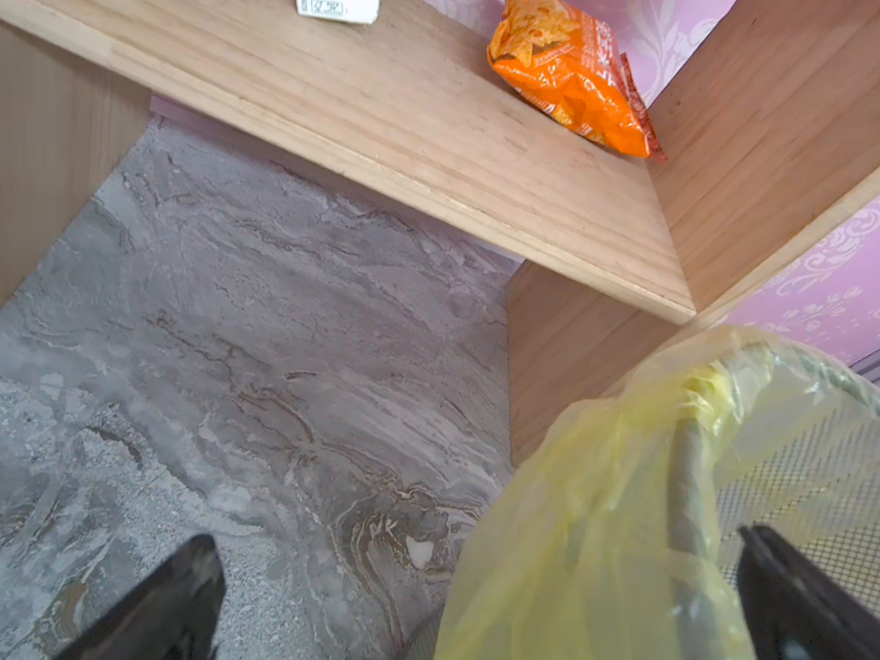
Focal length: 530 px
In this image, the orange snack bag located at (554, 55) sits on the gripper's right.
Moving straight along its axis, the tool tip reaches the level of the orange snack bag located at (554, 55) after 29.9cm.
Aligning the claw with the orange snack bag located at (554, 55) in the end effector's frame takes 4.6cm right and 4.1cm up.
